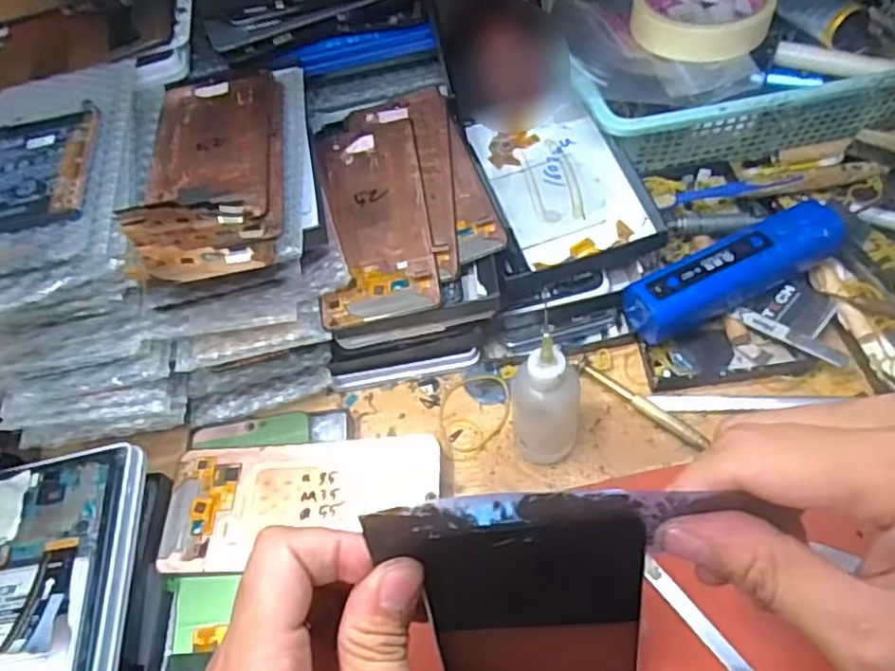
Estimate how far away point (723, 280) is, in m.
0.389
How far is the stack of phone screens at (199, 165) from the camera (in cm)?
37.5
